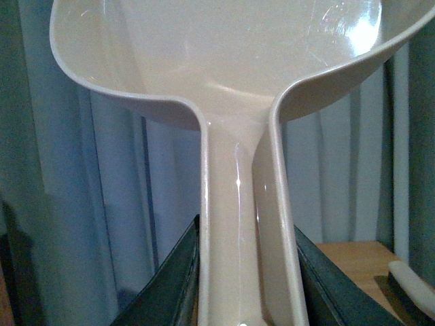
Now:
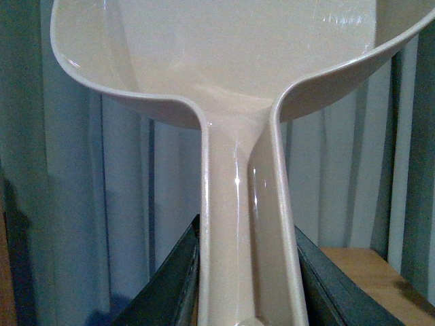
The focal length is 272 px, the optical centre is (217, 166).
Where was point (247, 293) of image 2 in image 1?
moved
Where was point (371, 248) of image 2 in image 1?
[377, 240]
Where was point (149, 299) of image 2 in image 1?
on the gripper
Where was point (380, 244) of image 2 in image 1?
[386, 236]
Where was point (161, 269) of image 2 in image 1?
on the gripper
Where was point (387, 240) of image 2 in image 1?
[392, 231]
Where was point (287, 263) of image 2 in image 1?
on the gripper
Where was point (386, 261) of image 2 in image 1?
[393, 252]
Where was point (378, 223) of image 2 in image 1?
[383, 215]
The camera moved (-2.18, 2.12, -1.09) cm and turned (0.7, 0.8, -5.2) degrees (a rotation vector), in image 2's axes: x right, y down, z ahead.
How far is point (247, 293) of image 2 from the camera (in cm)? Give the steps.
In image 1: it moved, so can't triangulate
Depth by eye ≈ 8.4 cm
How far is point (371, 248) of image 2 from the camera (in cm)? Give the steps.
In image 1: (377, 240)
Lens distortion: small
Corrected for the turn = (377, 240) rotated by (-0.7, -0.8, 5.2) degrees = (365, 257)
Parallax in y = 257 − 248 = 9 px, too small to triangulate
Depth by eye ≈ 74.3 cm
